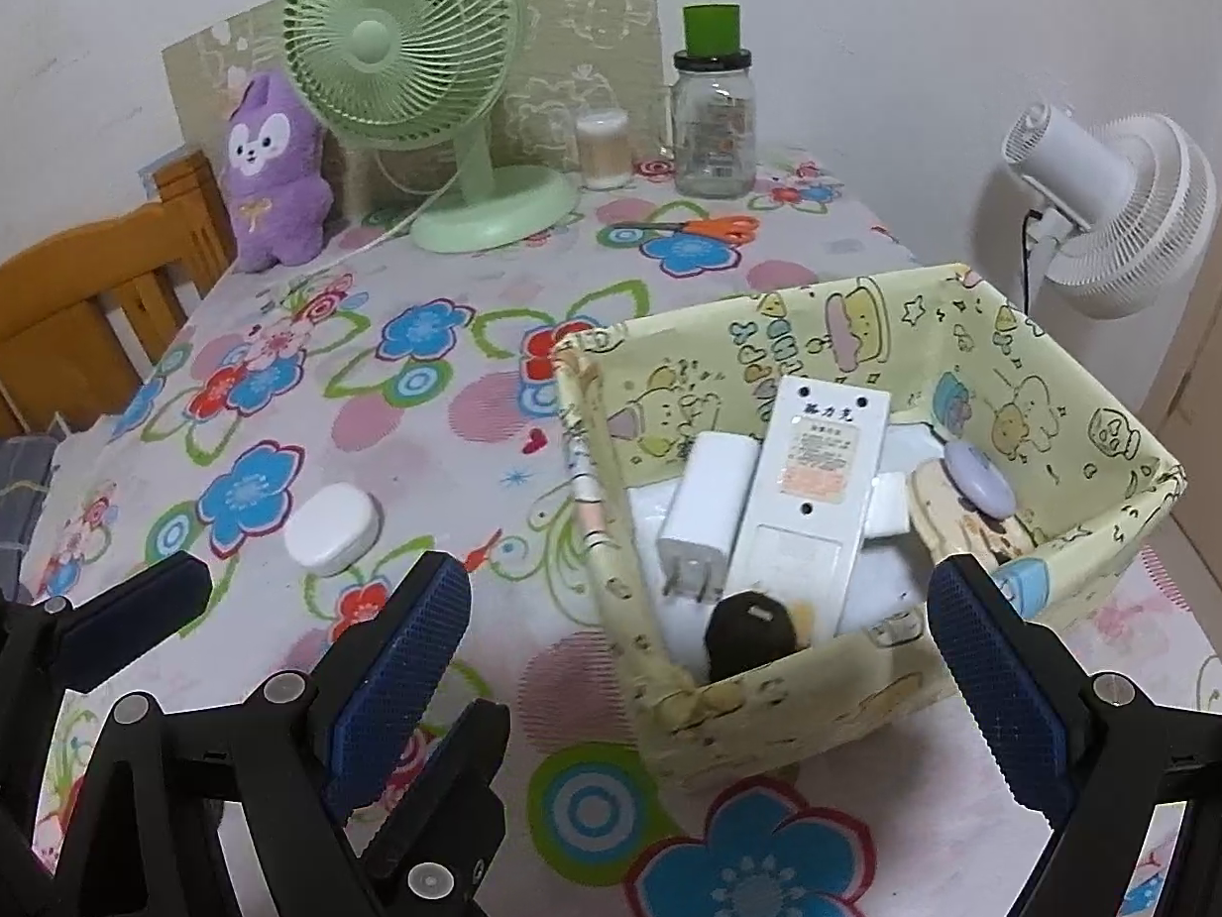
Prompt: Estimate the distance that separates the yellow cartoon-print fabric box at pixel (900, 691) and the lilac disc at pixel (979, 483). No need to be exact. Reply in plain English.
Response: The lilac disc at pixel (979, 483) lies at a distance from the yellow cartoon-print fabric box at pixel (900, 691) of about 122 mm.

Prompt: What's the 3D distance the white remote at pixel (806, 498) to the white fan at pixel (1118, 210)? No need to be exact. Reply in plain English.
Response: The direct distance between the white remote at pixel (806, 498) and the white fan at pixel (1118, 210) works out to 636 mm.

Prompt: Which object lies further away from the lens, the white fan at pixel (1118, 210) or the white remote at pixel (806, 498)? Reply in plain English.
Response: In this photo, of the white fan at pixel (1118, 210) and the white remote at pixel (806, 498), the more distant one is the white fan.

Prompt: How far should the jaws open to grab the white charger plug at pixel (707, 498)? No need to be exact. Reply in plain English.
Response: Width-wise, the white charger plug at pixel (707, 498) comes in at 26 mm.

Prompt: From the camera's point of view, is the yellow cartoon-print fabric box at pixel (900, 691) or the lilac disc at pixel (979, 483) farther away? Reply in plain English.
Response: Comparing how far the lilac disc at pixel (979, 483) and the yellow cartoon-print fabric box at pixel (900, 691) are from the camera, the farther is the lilac disc.

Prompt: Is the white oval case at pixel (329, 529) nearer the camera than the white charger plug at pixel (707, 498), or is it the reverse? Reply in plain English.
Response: In the depth comparison of the white oval case at pixel (329, 529) and the white charger plug at pixel (707, 498), the closer one is the white charger plug.

